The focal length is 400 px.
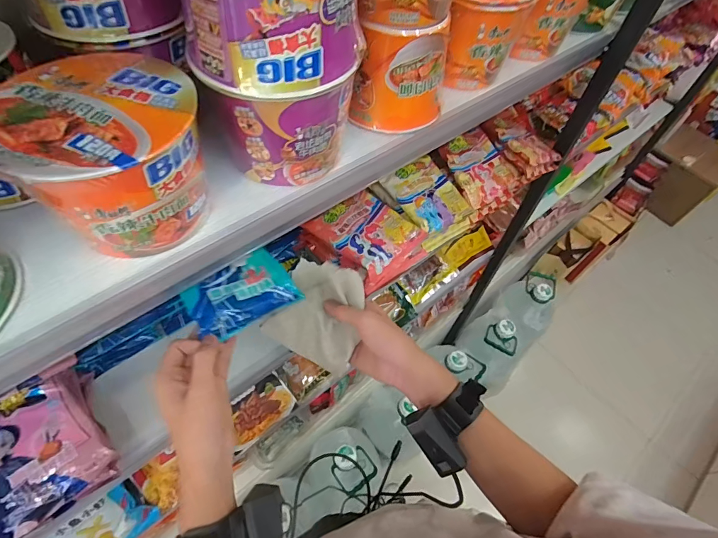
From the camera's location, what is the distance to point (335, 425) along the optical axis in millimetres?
1314

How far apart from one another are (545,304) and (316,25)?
139.9 centimetres

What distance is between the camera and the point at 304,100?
321 millimetres

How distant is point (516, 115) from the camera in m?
0.973

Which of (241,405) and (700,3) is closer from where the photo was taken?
(241,405)

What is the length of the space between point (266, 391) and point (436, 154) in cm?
58.7

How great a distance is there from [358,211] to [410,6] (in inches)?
12.36

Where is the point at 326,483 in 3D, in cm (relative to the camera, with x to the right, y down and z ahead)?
(-8.8, 59.0, 108.8)

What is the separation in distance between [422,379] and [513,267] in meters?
1.137

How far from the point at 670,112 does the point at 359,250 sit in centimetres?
188.4

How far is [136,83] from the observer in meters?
0.304

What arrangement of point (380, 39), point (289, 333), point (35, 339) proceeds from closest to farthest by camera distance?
point (35, 339) → point (380, 39) → point (289, 333)

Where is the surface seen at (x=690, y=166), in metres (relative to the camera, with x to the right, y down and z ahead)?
(1.771, -0.551, 2.122)

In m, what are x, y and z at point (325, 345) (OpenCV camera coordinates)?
(-0.041, 0.094, 0.489)

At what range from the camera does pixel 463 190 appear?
0.717 meters

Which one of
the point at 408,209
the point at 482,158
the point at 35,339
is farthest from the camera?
the point at 482,158

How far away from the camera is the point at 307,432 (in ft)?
3.578

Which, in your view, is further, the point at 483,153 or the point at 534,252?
the point at 534,252

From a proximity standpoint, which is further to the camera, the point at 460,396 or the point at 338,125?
the point at 460,396

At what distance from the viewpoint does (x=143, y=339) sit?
59.1 centimetres

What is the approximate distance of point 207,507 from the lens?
357 millimetres

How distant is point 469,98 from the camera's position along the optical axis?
1.700 ft

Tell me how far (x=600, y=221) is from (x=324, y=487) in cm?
160.9
